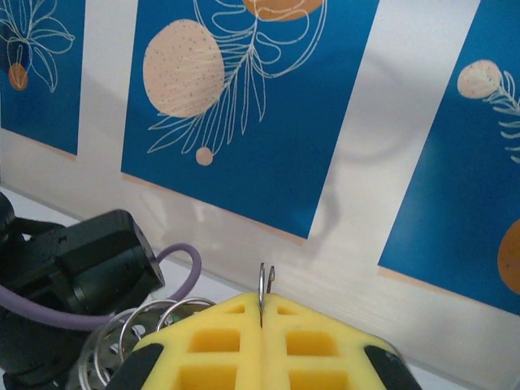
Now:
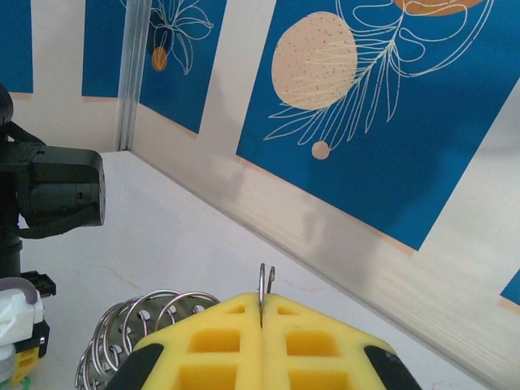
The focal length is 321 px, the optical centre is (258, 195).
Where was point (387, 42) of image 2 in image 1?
[247, 46]
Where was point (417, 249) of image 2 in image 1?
[305, 237]
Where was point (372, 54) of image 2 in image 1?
[236, 59]
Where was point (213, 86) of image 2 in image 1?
[85, 102]
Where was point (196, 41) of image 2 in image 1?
[58, 54]
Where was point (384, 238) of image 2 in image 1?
[277, 233]
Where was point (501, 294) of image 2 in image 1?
[378, 264]
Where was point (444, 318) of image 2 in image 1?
[339, 296]
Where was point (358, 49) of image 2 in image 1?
[223, 55]
